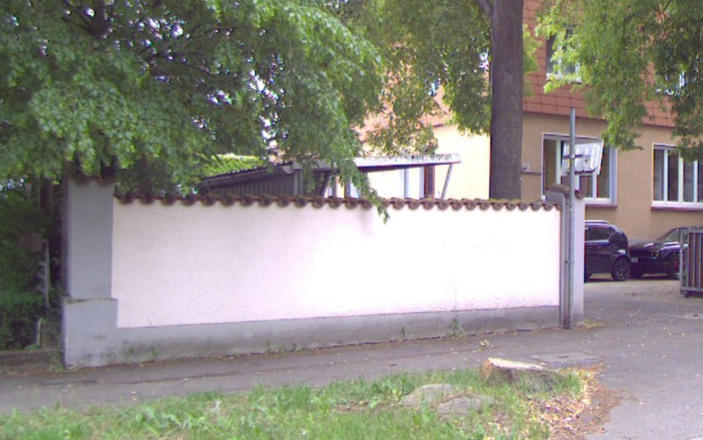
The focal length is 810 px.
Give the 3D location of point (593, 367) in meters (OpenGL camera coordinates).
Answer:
(2.62, -1.53, -8.56)

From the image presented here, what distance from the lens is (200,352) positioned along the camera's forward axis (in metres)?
9.43

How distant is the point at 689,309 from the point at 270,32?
8.55 metres

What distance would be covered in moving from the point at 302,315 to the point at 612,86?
10.3 meters

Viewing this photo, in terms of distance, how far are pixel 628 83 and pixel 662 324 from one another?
24.5 feet

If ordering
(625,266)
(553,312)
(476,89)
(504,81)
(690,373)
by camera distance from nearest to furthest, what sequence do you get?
(690,373) → (553,312) → (504,81) → (476,89) → (625,266)

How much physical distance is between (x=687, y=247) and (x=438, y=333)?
7747 millimetres

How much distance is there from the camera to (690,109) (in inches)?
777

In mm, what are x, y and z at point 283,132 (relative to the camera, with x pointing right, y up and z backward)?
(-698, 886, -8677)

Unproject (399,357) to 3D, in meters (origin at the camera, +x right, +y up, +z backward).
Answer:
(0.56, -1.49, -9.20)

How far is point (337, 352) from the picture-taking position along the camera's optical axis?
966cm

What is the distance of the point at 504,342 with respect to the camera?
9.94 metres

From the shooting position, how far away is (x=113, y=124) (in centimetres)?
719

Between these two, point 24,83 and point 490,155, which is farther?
point 490,155

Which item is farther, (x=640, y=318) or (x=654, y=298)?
(x=654, y=298)

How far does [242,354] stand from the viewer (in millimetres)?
9428

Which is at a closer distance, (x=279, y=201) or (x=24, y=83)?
(x=24, y=83)

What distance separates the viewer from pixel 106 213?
29.4 ft

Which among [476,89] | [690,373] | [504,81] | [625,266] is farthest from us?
[625,266]

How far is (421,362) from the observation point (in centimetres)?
885

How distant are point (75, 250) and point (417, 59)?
728 cm

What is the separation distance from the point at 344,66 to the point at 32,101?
113 inches

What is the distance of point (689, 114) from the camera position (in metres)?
19.1
